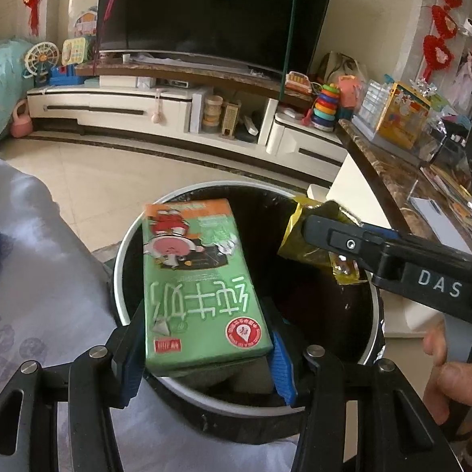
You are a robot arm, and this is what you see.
Jaw opening for the green milk carton?
44mm

So how far away from us is the green milk carton in this picture?
90mm

